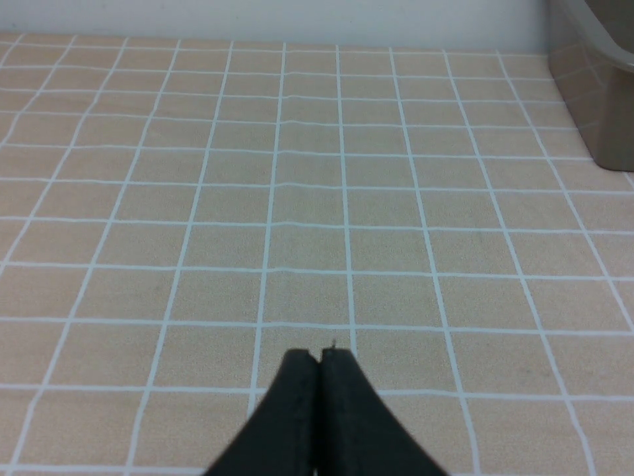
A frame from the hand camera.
[request] i need the depth for pixel column 547, row 183
a) 637 mm b) 255 mm c) 403 mm
[reply] c) 403 mm
[request] Pixel column 312, row 422 from pixel column 570, row 396, distance?
a) 228 mm b) 987 mm c) 475 mm
[reply] a) 228 mm
[request] Determine the additional camera distance of pixel column 456, row 70 over pixel column 310, row 309.
a) 111 mm b) 210 mm c) 398 mm
[reply] b) 210 mm
